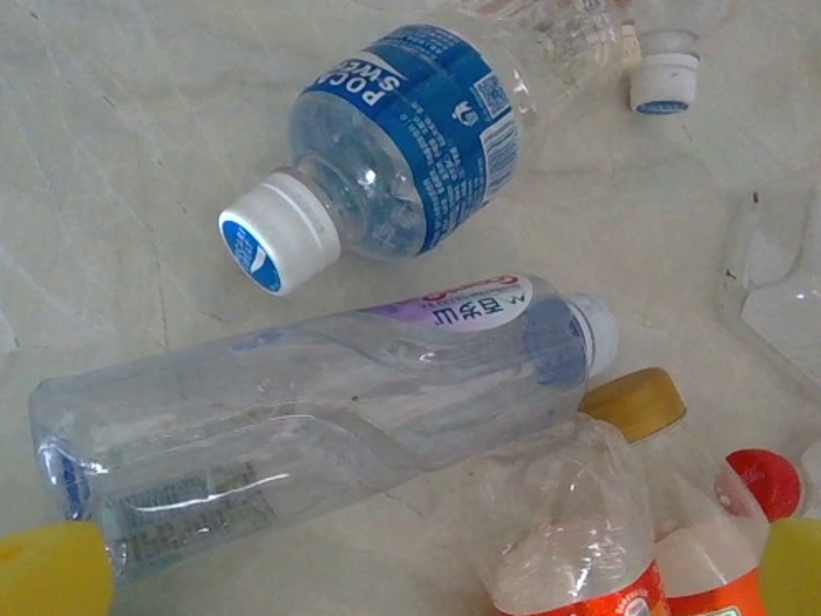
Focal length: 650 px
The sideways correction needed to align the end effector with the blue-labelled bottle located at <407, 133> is 0.6 cm left.
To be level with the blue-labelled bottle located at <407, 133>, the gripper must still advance 11.6 cm.
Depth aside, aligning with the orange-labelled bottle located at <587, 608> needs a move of 4.8 cm right and 9.7 cm down.
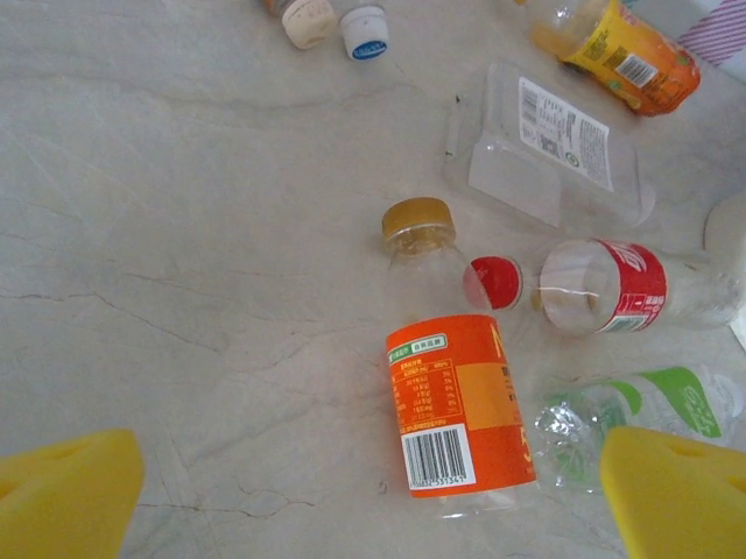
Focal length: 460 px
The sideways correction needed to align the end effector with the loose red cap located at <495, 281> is 7.0 cm right.
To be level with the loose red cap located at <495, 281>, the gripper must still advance 15.6 cm.
